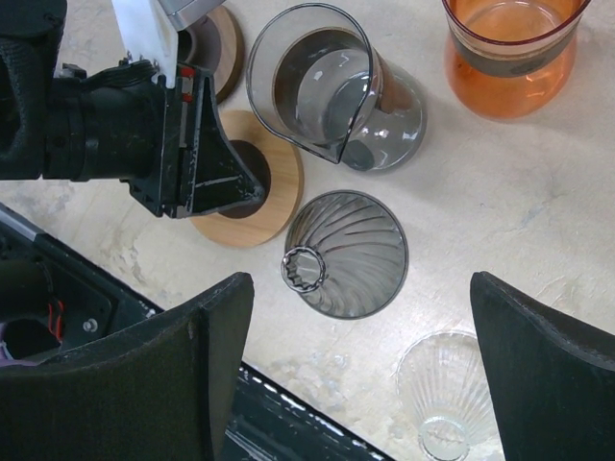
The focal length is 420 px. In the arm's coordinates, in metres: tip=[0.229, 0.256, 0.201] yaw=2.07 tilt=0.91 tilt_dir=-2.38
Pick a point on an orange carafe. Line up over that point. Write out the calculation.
Orange carafe: pixel (497, 55)
Spot straight below the gripper: (437, 249)
Gap right in the image ≈ 0.045 m
Gap up in the image ≈ 0.105 m
Image right, in the arm's axes = (cos(yaw), sin(yaw)) = (cos(2.07), sin(2.07)) = (-0.479, 0.878)
Image up, in the arm's axes = (-sin(yaw), cos(yaw)) = (-0.878, -0.479)
Move = gap right × image right + gap up × image up = 0.045 × (-0.479, 0.878) + 0.105 × (-0.878, -0.479) = (-0.114, -0.011) m
Target = tip + move = (0.229, 0.256) + (-0.114, -0.011) = (0.115, 0.245) m
Length of the move = √((-0.114)² + (-0.011)²) = 0.115 m
Already lined up (within 0.02 m)? 0.115 ≥ 0.02, so no
